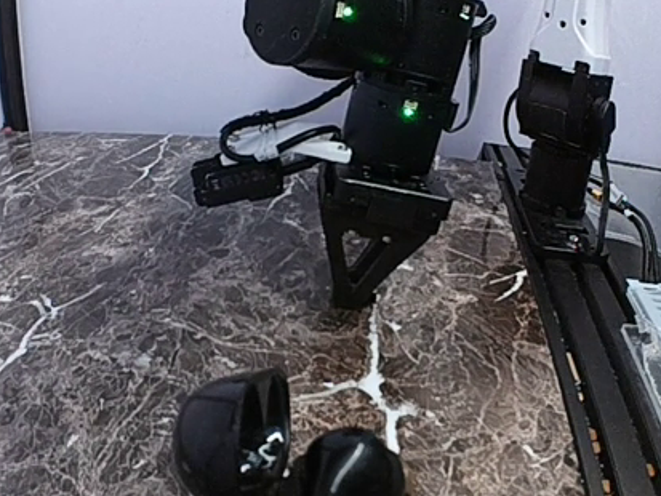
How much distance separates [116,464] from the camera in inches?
9.24

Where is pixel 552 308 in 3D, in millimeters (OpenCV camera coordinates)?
(162, 43, 377)

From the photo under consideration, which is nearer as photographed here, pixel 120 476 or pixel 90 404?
pixel 120 476

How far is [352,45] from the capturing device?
23.1 centimetres

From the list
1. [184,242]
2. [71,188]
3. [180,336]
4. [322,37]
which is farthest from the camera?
[71,188]

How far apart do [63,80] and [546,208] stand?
2.327 ft

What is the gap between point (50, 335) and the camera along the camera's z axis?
31.8 centimetres

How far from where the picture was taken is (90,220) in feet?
1.516

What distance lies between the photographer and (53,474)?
0.224 metres

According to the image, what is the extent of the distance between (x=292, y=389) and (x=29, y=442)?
0.474 ft

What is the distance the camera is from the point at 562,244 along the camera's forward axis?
43.7 cm

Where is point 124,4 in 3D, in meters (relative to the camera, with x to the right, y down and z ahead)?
(-0.292, -0.348, 0.692)

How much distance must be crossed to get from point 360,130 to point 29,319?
0.248 m

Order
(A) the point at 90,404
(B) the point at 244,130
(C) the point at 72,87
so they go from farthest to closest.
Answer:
(C) the point at 72,87, (B) the point at 244,130, (A) the point at 90,404

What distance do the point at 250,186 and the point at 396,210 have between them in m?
0.086

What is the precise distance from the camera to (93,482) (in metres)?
0.224

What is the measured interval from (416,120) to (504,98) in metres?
0.452

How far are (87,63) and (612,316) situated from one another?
758 mm

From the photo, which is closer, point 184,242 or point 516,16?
point 184,242

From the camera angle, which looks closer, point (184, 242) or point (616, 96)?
point (184, 242)

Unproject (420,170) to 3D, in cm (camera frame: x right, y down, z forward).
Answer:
(5.0, -4.4, 30.4)

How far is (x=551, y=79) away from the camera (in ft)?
1.421

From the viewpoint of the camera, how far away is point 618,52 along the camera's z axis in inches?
24.57
